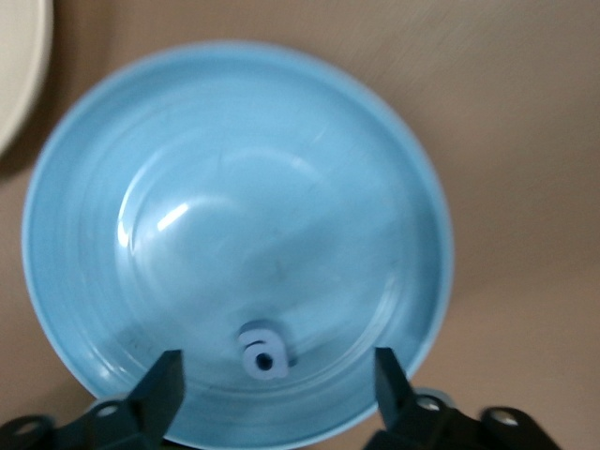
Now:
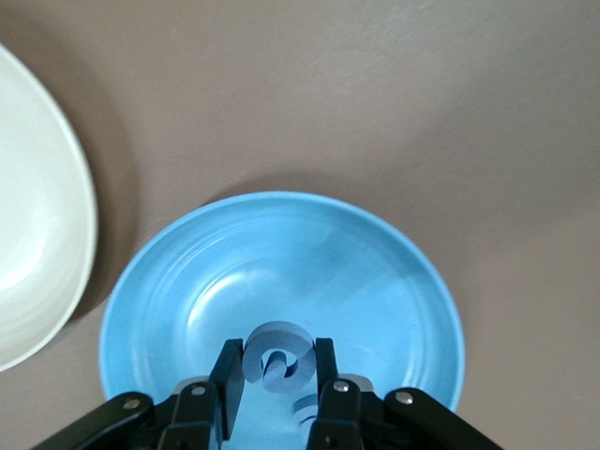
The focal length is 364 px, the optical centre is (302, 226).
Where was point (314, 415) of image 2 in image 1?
[265, 345]
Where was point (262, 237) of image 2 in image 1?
[247, 118]
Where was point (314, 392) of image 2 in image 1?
[268, 316]
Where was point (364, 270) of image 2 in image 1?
[355, 184]
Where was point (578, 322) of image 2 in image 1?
[573, 300]
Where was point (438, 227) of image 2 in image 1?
[448, 155]
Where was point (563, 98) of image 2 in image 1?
out of view
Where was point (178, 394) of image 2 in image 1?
on the gripper
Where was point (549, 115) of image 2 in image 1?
out of view
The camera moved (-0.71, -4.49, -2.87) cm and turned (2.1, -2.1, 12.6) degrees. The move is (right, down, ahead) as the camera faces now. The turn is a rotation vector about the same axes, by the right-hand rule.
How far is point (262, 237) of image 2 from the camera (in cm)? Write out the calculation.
In image 1: (247, 118)
Lens distortion: small
Without the rotation = (247, 118) rotated by (-2.1, 2.1, -12.6) degrees = (241, 146)
Disparity in y = 146 - 237 = -91 px
Pixels from centre = 146 - 226 = -80 px
Depth = (focal length × move down - pixels from centre × move ahead) / disparity = (364 × (-4.49) - (-80) × (-2.87)) / (-91) = (-1634.36 - 229.6) / (-91) = -1863.96 / (-91) = 20.5 cm
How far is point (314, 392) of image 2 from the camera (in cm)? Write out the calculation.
In image 1: (268, 316)
Lens distortion: small
Without the rotation = (268, 316) rotated by (-2.1, 2.1, -12.6) degrees = (303, 334)
Disparity in y = 334 - 392 = -58 px
Pixels from centre = 334 - 226 = 108 px
Depth = (focal length × move down - pixels from centre × move ahead) / disparity = (364 × (-4.49) - 108 × (-2.87)) / (-58) = (-1634.36 - (-309.96)) / (-58) = -1324.4 / (-58) = 22.8 cm
